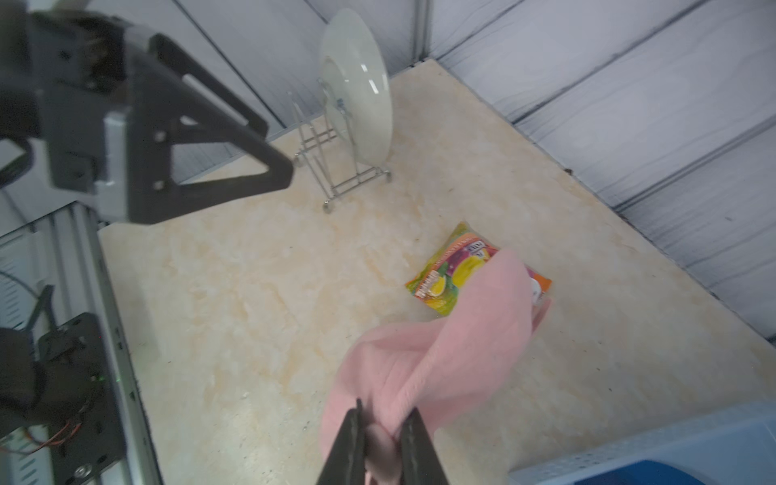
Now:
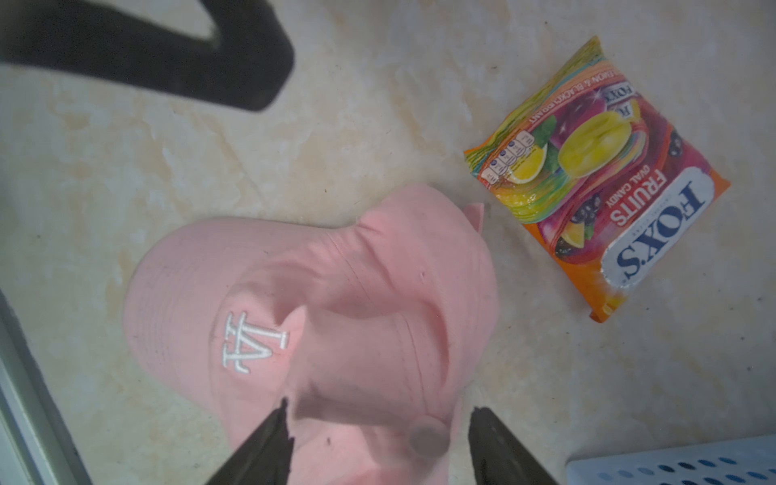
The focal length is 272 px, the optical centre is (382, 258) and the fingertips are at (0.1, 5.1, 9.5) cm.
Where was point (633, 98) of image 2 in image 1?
[483, 248]
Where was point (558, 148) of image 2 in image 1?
[451, 276]
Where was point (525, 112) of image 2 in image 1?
[434, 260]
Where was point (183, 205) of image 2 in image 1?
[253, 332]
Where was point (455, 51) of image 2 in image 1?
[396, 235]
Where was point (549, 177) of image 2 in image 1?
[449, 291]
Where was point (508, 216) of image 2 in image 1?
[435, 313]
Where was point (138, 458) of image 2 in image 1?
out of view
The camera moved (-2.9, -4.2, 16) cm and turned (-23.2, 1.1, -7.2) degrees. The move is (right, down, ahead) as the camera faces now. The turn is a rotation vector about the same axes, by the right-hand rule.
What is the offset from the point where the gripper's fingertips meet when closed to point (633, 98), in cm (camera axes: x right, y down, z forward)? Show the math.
Match in image 1: (483, 248)
Lens distortion: small
With the camera's turn undone = (483, 248) rotated by (23.2, -1.1, 7.2) degrees = (494, 145)
Shift in x = 494 − 633 = -139 px
Pixels from centre = 494 − 382 = 112 px
Depth = (focal length × move right − pixels from centre × move ahead) / shift = (272 × (-2.9) − 112 × 16) / (-139) = (-788.8 − 1792) / (-139) = -2580.8 / (-139) = 18.6 cm
Right of the camera ≈ 17.2 cm
Down from the camera ≈ -10.3 cm
From the fingertips = (right, down, depth) − fingertips = (17.2, -10.3, 18.6) − (0.1, 5.1, 9.5) = (17.1, -15.4, 9.1) cm
Between the fingers? no
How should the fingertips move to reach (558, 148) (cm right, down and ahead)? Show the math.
Match in image 1: (451, 276)
Lens distortion: small
With the camera's turn undone = (451, 276) rotated by (23.2, -1.1, 7.2) degrees = (453, 172)
Shift in x = 453 − 558 = -105 px
Pixels from centre = 453 − 382 = 71 px
Depth = (focal length × move right − pixels from centre × move ahead) / shift = (272 × (-2.9) − 71 × 16) / (-105) = (-788.8 − 1136) / (-105) = -1924.8 / (-105) = 18.3 cm
Right of the camera ≈ 11.8 cm
Down from the camera ≈ -7.0 cm
From the fingertips = (right, down, depth) − fingertips = (11.8, -7.0, 18.3) − (0.1, 5.1, 9.5) = (11.7, -12.1, 8.8) cm
Between the fingers? no
